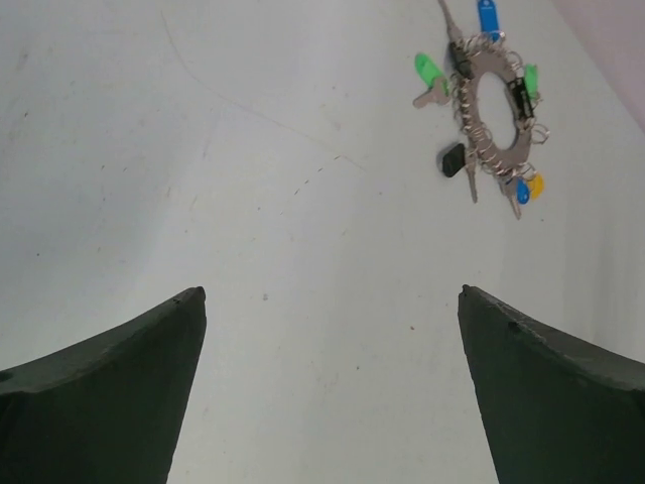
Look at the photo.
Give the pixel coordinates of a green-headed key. 426,71
